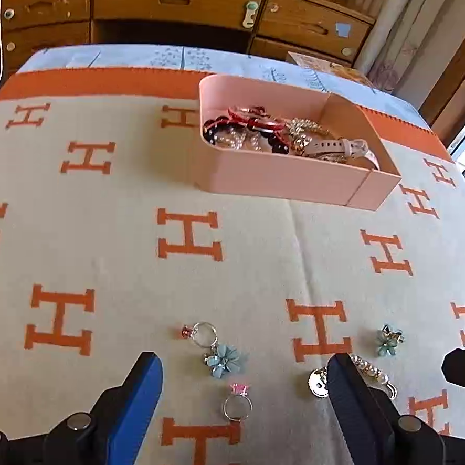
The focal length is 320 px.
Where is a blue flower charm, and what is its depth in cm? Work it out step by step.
Pixel: (226, 360)
Edge pixels: (211, 374), (238, 350)
Size in pixels = sqrt((238 - 211)**2 + (374 - 350)**2) = 36 px
True size ~ 2.2 cm
Distance = focal length * true size / size in pixels = 320 * 2.2 / 36 = 19.6 cm
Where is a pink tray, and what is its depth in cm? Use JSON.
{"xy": [220, 171], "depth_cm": 23.5}
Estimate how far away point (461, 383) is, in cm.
13.7
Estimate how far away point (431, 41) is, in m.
0.65
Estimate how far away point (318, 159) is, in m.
0.23
